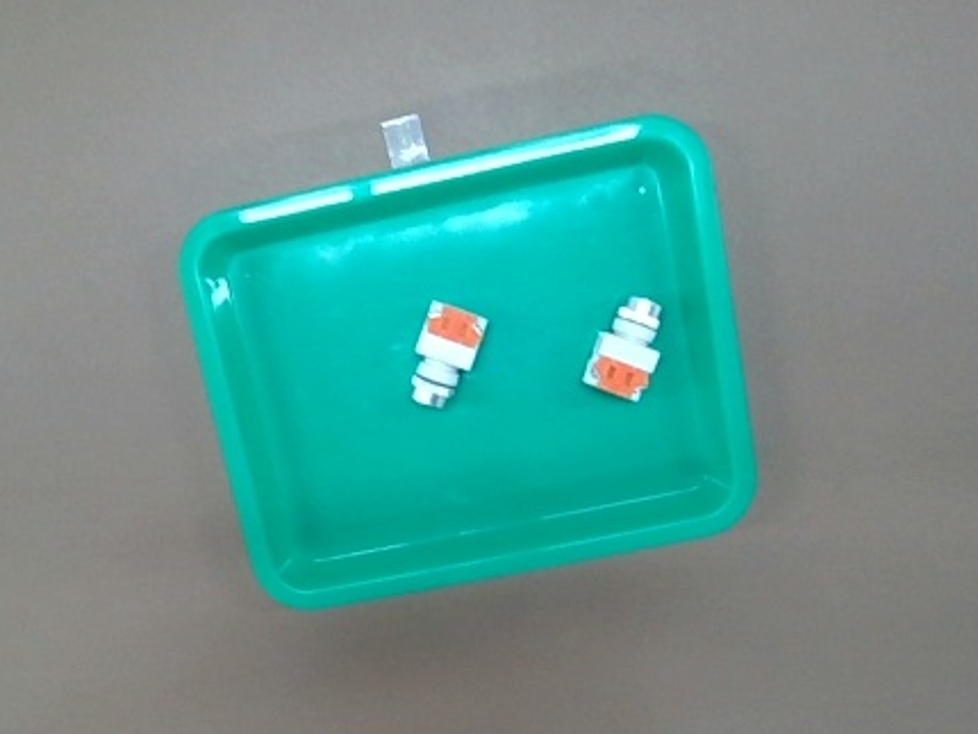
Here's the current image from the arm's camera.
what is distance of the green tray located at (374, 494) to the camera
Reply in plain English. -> Depth: 23.8 inches.
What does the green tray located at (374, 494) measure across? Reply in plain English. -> Around 13.0 inches, I'd say.
